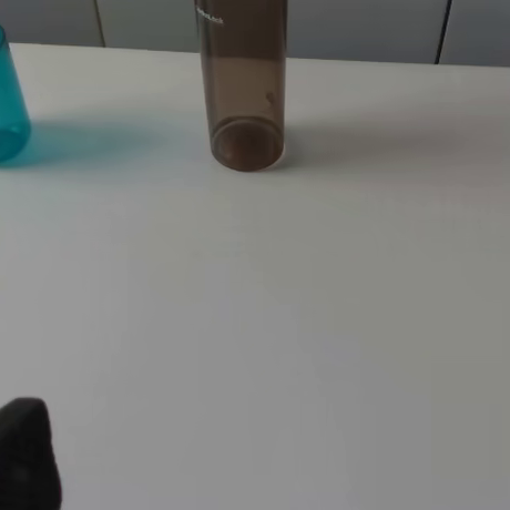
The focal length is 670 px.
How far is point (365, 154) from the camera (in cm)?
57.1
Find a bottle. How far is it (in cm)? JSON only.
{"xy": [241, 11], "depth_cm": 44.8}
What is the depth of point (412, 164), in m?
0.566
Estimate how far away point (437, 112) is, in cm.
61.8
